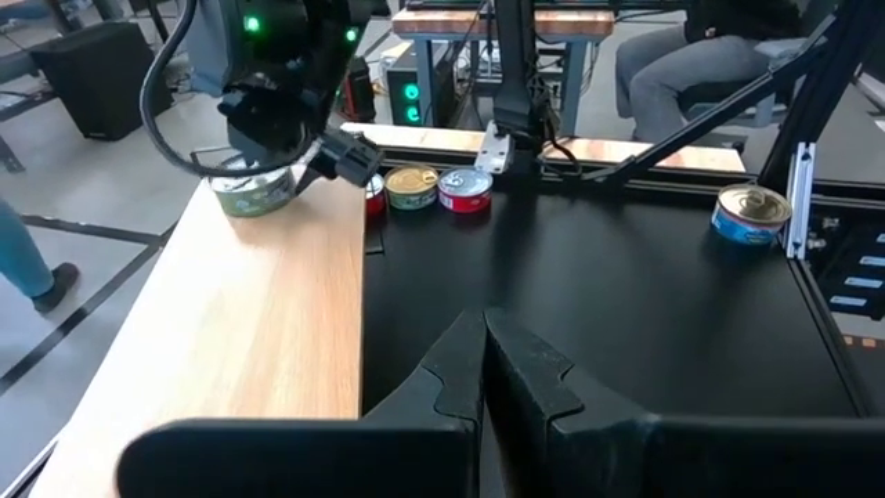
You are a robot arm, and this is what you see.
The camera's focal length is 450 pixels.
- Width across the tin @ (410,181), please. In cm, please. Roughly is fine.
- My estimate is 8cm.
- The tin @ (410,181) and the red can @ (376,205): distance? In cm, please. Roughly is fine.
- About 7cm.
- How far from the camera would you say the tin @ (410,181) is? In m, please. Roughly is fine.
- Depth: 0.73m.
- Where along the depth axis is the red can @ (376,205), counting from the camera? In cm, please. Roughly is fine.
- Maybe 71cm.
